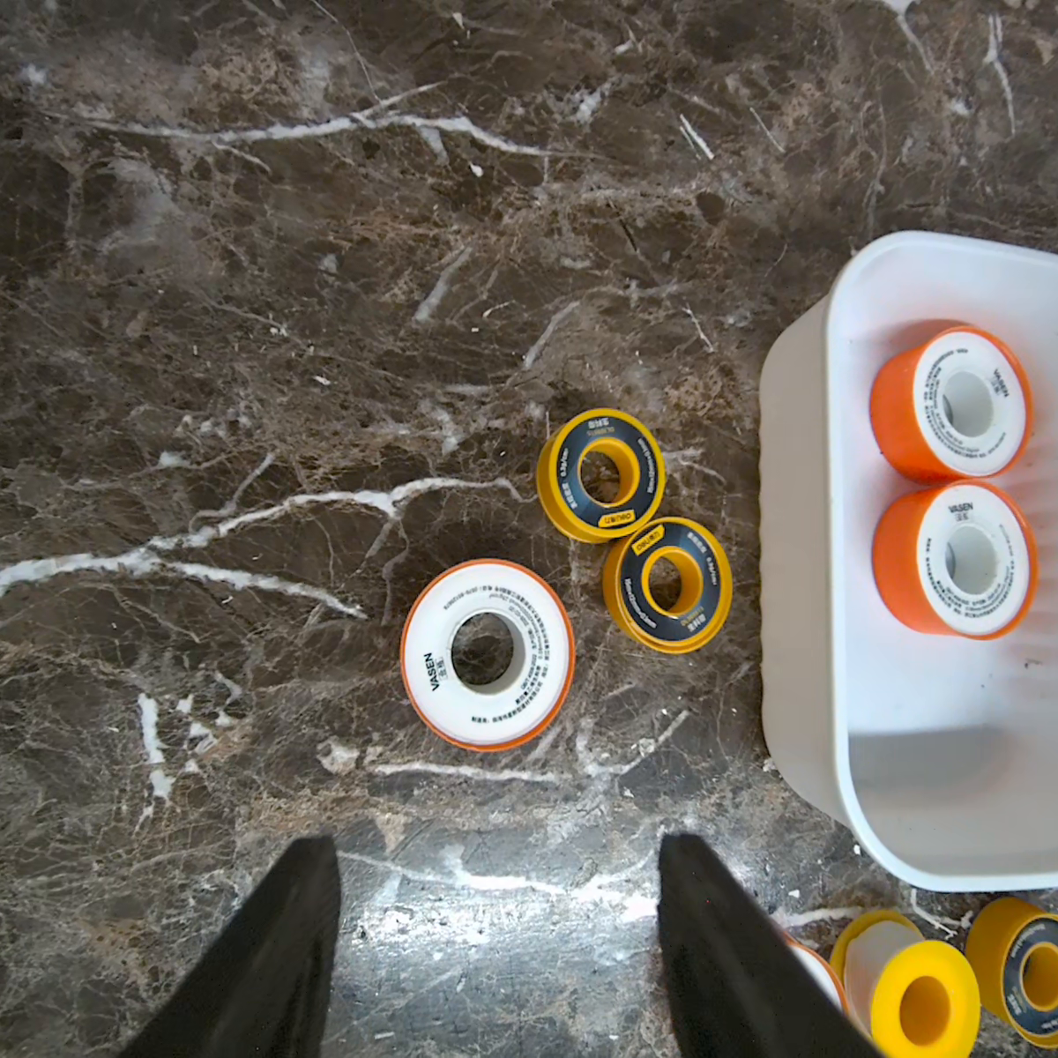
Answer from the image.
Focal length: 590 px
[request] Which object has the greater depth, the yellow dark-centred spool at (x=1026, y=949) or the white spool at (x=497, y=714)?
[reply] the yellow dark-centred spool
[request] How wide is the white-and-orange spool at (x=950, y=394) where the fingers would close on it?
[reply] 7.8 centimeters
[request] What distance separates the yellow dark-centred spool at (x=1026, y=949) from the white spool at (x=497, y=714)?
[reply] 28.2 centimeters
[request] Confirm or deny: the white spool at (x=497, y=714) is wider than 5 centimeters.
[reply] yes
